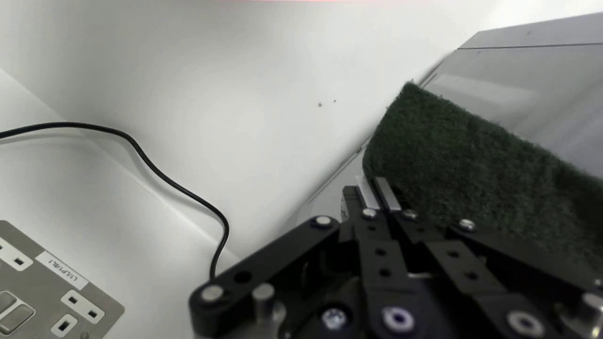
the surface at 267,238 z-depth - 0.47 m
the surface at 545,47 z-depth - 0.19 m
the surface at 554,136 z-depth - 0.14 m
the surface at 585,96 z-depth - 0.14 m
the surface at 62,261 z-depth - 0.32 m
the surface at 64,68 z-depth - 0.42 m
